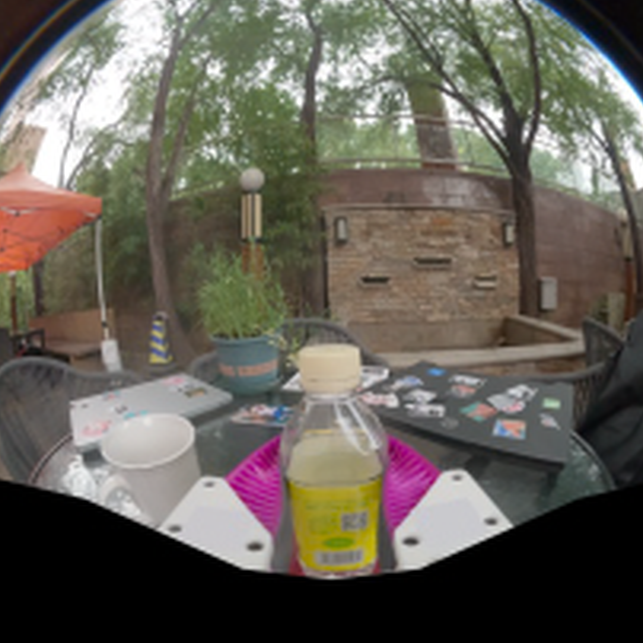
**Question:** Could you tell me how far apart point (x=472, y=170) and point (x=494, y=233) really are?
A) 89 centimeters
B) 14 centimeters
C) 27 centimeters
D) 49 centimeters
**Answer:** A

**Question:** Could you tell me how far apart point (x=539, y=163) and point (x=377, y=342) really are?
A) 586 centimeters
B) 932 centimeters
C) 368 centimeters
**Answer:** C

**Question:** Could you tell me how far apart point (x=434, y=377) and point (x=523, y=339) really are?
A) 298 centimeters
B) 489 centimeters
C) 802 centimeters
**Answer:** A

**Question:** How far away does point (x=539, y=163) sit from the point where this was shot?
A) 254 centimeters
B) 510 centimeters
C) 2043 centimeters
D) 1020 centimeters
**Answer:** A

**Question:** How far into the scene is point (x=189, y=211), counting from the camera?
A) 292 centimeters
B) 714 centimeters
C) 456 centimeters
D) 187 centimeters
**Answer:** A

